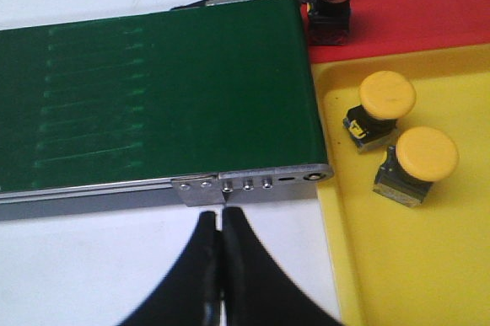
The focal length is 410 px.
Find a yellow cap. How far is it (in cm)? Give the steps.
Position in the image: (427, 154)
Edge pixels: (407, 173), (445, 134)
Size in pixels = √((445 - 407)² + (173 - 134)²) = 54 px
True size ≈ 3.7 cm
Distance from the camera = focal length × true size / size in pixels = 410 × 3.7 / 54 = 28.1 cm
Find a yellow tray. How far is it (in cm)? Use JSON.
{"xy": [411, 266], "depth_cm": 31.3}
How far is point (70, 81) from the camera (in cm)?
33.2
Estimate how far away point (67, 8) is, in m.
0.458
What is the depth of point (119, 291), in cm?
33.2
